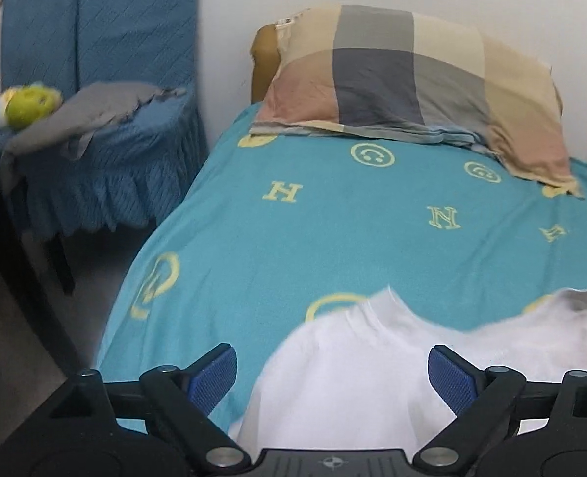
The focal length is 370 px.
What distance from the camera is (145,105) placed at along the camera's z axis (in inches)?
27.16

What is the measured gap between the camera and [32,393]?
0.615m

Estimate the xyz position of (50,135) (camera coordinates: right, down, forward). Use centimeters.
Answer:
(-47.7, -20.4, 58.1)

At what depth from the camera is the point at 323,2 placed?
799mm

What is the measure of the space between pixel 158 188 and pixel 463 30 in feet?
2.408

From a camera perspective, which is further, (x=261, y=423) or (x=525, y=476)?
(x=261, y=423)

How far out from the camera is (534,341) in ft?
0.730

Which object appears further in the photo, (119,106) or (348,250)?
(119,106)

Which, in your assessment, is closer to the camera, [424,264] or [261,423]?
[261,423]

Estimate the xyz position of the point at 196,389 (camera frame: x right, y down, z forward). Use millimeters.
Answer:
(-30, 45, 102)

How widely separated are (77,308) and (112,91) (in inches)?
21.01

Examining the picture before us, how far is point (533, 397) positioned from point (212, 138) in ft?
3.591

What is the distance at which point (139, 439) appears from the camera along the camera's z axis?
60 millimetres

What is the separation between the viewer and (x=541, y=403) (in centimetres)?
7.5

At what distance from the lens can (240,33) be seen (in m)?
0.883

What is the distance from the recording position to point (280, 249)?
34.2cm

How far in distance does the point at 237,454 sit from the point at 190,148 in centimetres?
85.0
